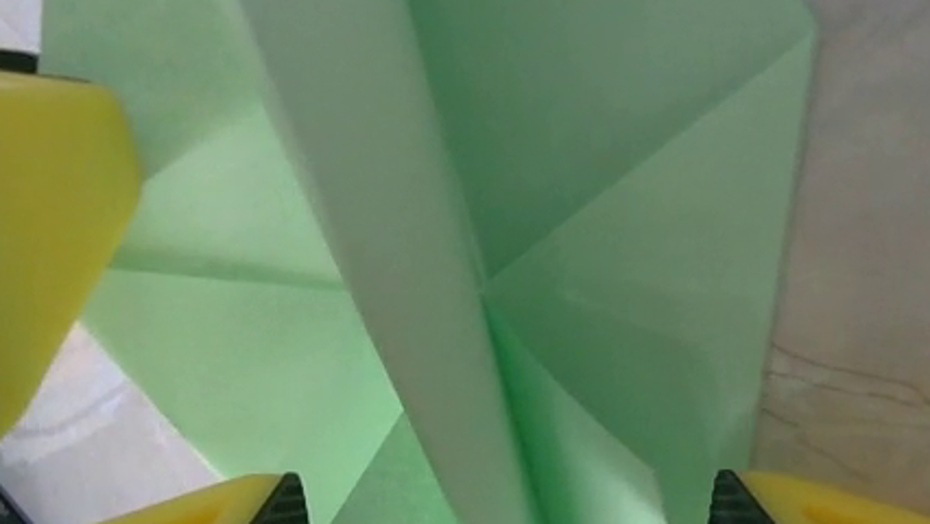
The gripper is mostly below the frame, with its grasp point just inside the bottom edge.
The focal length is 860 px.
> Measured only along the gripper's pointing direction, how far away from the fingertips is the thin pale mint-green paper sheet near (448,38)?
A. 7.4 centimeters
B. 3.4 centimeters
B. 3.4 centimeters
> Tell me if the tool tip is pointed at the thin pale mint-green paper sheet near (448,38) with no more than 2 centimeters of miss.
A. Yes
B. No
B. No
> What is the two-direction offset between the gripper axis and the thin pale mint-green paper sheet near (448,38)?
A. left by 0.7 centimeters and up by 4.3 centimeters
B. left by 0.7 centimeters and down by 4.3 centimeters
A. left by 0.7 centimeters and up by 4.3 centimeters
